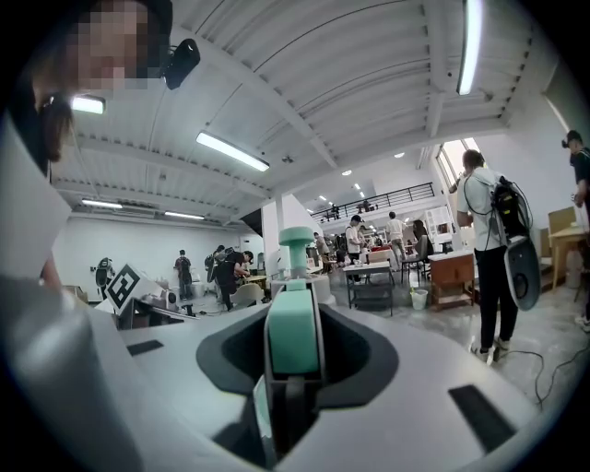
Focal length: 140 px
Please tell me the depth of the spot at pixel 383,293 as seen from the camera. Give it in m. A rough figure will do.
2.0m
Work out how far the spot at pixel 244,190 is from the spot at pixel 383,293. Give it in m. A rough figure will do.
3.5m
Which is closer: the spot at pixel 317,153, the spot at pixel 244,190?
The spot at pixel 317,153
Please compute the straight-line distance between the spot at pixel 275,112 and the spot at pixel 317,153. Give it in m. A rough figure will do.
1.2m
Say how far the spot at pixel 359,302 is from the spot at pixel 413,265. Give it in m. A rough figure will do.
1.7m
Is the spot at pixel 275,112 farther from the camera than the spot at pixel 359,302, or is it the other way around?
The spot at pixel 359,302
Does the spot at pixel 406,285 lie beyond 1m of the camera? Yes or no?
Yes
